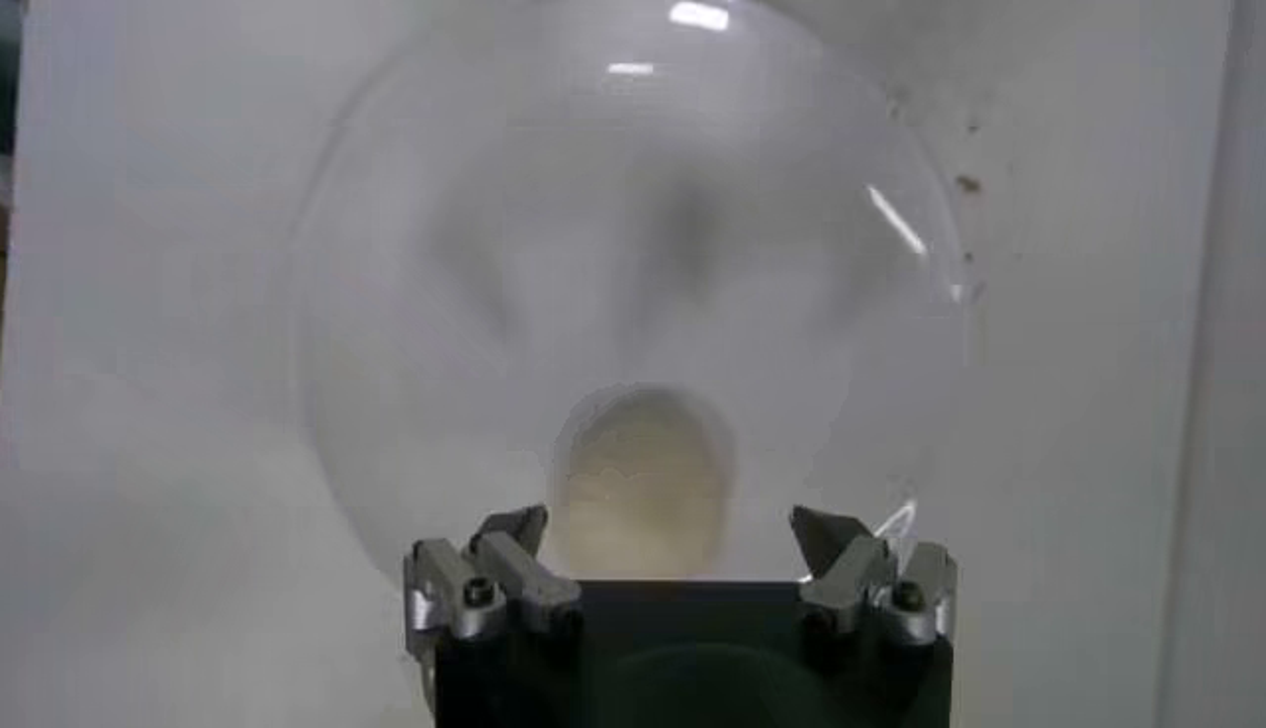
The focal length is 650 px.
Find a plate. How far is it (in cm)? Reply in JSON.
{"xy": [633, 297], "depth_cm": 31.4}
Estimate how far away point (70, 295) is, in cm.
28.3
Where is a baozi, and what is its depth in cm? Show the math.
Location: (637, 479)
Edges: (560, 486), (724, 486)
Size in pixels = 724 - 560 = 164 px
Actual size ≈ 8.1 cm
Depth = focal length · actual size / size in pixels = 650 · 8.1 / 164 = 32.1 cm
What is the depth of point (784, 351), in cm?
32.6
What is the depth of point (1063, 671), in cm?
36.4
